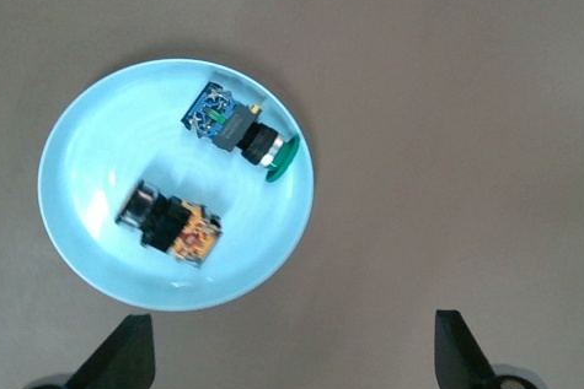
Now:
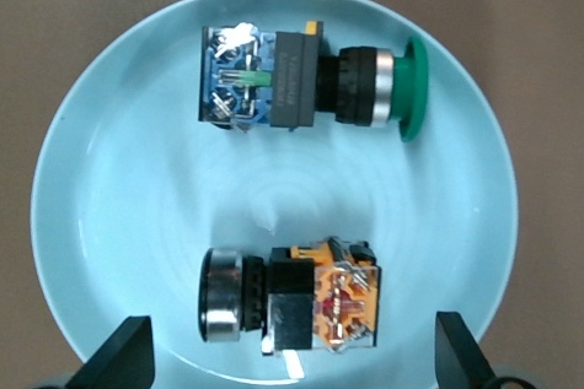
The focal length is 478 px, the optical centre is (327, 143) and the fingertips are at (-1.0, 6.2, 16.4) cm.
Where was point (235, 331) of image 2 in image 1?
[134, 228]
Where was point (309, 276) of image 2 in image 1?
[185, 218]
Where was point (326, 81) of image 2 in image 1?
[248, 134]
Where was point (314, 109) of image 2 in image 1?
[235, 145]
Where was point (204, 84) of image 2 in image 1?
[193, 106]
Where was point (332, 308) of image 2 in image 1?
[187, 239]
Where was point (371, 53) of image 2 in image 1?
[275, 135]
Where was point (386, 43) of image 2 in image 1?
[283, 132]
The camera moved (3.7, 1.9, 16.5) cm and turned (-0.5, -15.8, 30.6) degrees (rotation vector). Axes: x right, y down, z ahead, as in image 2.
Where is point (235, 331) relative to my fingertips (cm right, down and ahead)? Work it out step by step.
Match in image 1: (134, 228)
Lens distortion: small
With the camera's turn undone = (134, 228) rotated by (0.5, 15.8, -30.6) degrees = (333, 268)
Parallax in x = 333 − 235 = 98 px
Pixels from centre = 333 − 327 = 6 px
Depth = (focal length × move right − pixels from centre × move ahead) ÷ parallax = (478 × 3.7 − 6 × 16.5) ÷ 98 = (1768.6 − 99) ÷ 98 = 1669.6 ÷ 98 = 17.0 cm
Right of the camera = (x − centre x) × depth ÷ focal length = (235 − 327) × 17.0 ÷ 478 = -3.3 cm
Down from the camera = (y − centre y) × depth ÷ focal length = (331 − 143) × 17.0 ÷ 478 = 6.7 cm
From the fingertips = (right, down, depth) − fingertips = (-3.3, 6.7, 17.0) − (-1.0, 6.2, 16.4) = (-2.3, 0.5, 0.6) cm
Would closing now pinch that exact spot? maybe
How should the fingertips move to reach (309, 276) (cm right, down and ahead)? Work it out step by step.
Match in image 1: (185, 218)
Lens distortion: small
With the camera's turn undone = (185, 218) rotated by (0.5, 15.8, -30.6) degrees = (369, 238)
Parallax in x = 369 − 309 = 60 px
Pixels from centre = 369 − 327 = 42 px
Depth = (focal length × move right − pixels from centre × move ahead) ÷ parallax = (478 × 3.7 − 42 × 16.5) ÷ 60 = (1768.6 − 693) ÷ 60 = 1075.6 ÷ 60 = 17.9 cm
Right of the camera = (x − centre x) × depth ÷ focal length = (309 − 327) × 17.9 ÷ 478 = -0.7 cm
Down from the camera = (y − centre y) × depth ÷ focal length = (276 − 143) × 17.9 ÷ 478 = 5.0 cm
From the fingertips = (right, down, depth) − fingertips = (-0.7, 5.0, 17.9) − (-1.0, 6.2, 16.4) = (0.3, -1.2, 1.5) cm
Would closing now pinch that exact spot? no
